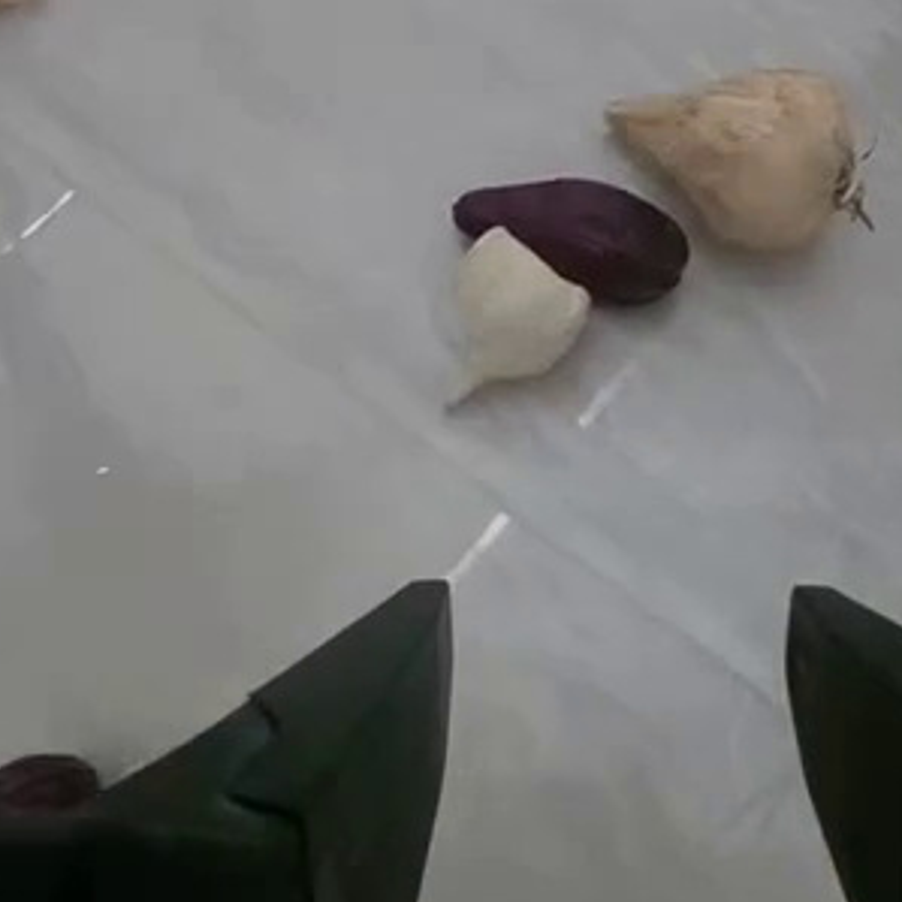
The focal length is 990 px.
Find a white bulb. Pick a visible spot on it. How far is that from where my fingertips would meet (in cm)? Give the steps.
Where the fingertips would meet: pixel (638, 618), depth ≈ 10.9 cm
White bulb: pixel (514, 309), depth ≈ 22.7 cm
Forward = object depth − fingertip depth = 22.7 − 10.9 = 11.8 cm
Right of the fingertips ≈ -1.7 cm
Down from the fingertips ≈ -5.1 cm
Total distance = √(forward² + right² + down²) = √(11.8² + (-1.7)² + (-5.1)²) = 13.0 cm
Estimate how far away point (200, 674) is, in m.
0.223
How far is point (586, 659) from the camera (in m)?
0.222
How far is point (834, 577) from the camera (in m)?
0.228
